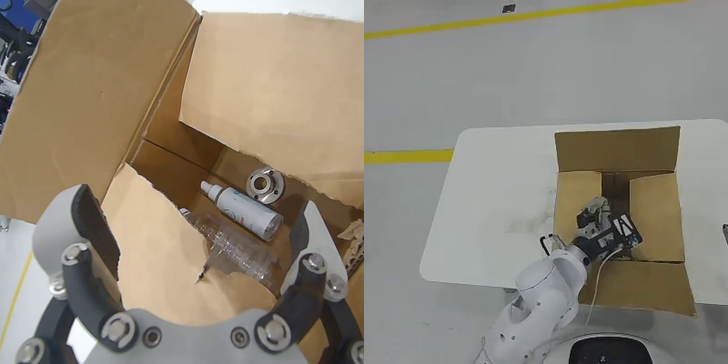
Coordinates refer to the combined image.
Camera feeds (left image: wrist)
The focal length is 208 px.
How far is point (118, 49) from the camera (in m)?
0.22
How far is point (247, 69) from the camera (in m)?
0.19
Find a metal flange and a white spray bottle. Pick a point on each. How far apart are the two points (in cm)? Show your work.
Metal flange: pixel (264, 183), depth ≈ 30.9 cm
White spray bottle: pixel (240, 209), depth ≈ 28.8 cm
Difference across the image ≈ 5.4 cm
Depth difference = 30.9 - 28.8 = 2.1 cm
Total distance = sqrt(difference across the image^2 + depth difference^2) = sqrt(5.4^2 + 2.1^2) = 5.8 cm
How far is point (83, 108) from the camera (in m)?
0.23
